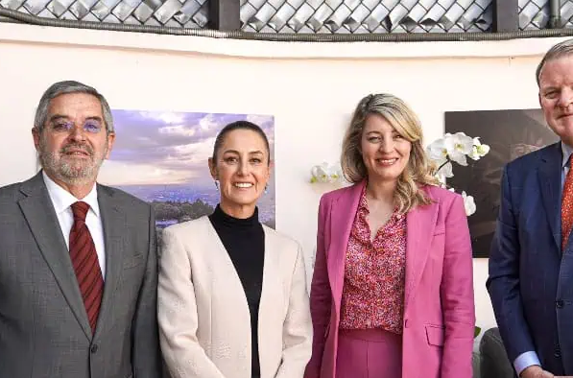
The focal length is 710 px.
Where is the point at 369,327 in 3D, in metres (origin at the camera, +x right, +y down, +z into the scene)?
(0.26, 0.43, 2.20)

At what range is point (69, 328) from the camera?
2.00 metres

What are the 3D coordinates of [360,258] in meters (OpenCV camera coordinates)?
(0.24, 0.22, 2.26)

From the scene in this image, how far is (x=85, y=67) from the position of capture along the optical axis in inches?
147

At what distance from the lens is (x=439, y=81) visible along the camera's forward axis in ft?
13.5

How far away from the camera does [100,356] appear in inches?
80.2

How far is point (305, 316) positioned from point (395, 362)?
0.33 metres

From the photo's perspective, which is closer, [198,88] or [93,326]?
[93,326]

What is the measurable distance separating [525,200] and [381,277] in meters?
0.50

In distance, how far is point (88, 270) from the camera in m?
2.07

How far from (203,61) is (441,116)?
1.40 meters

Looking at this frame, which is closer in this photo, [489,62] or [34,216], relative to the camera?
[34,216]

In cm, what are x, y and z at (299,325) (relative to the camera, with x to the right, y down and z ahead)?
(4, 44, 227)

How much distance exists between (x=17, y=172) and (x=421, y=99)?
2227 millimetres

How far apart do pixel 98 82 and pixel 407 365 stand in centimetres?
238

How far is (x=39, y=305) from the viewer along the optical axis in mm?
1977

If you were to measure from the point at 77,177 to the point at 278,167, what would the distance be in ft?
6.55

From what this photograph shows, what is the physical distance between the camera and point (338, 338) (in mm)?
2254

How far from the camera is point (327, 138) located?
4.09 metres

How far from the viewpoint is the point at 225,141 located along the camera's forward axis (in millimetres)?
2250

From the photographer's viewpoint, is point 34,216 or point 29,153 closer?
point 34,216
